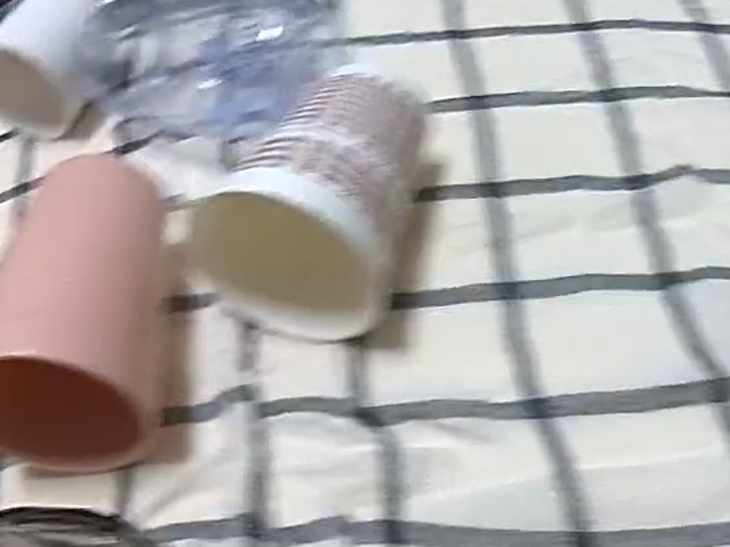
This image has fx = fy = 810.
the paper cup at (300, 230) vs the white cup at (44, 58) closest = paper cup
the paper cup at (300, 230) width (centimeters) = 6.2
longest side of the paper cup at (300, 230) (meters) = 0.100
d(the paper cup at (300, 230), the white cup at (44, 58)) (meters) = 0.200
